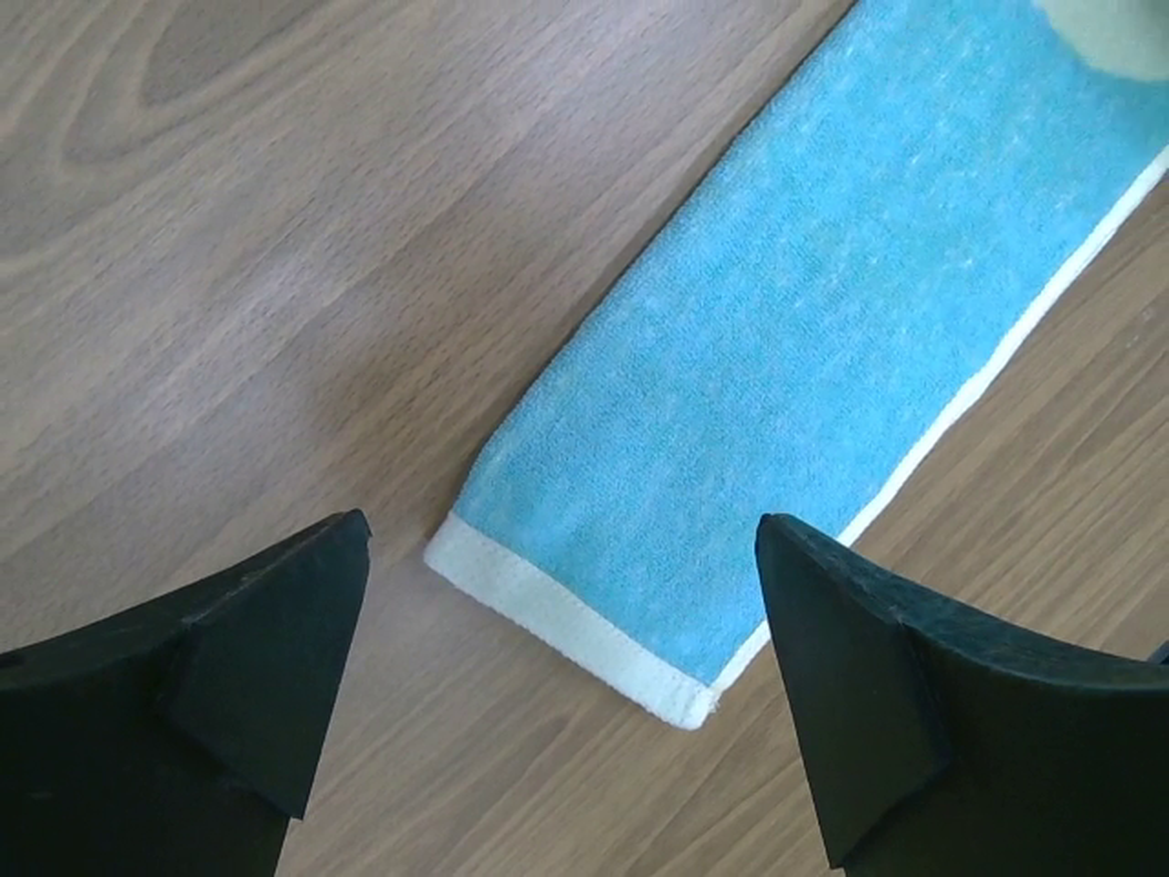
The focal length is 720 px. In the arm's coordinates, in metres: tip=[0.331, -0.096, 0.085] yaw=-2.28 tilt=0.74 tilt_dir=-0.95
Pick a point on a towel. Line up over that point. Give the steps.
Towel: at (890, 227)
Where the gripper would land: (522, 465)
Gap right in the picture ≈ 0.120 m
Gap up in the picture ≈ 0.072 m
Picture right, in the arm's axes = (cos(yaw), sin(yaw)) = (cos(-2.28), sin(-2.28)) = (-0.651, -0.759)
Picture up, in the arm's axes = (-sin(yaw), cos(yaw)) = (0.759, -0.651)
Move = gap right × picture right + gap up × picture up = 0.120 × (-0.651, -0.759) + 0.072 × (0.759, -0.651) = (-0.023, -0.138) m
New position = tip + move = (0.331, -0.096) + (-0.023, -0.138) = (0.308, -0.234) m
Distance to move = √((-0.023)² + (-0.138)²) = 0.140 m
Lined up already (within 0.02 m)? 0.140 ≥ 0.02, so no
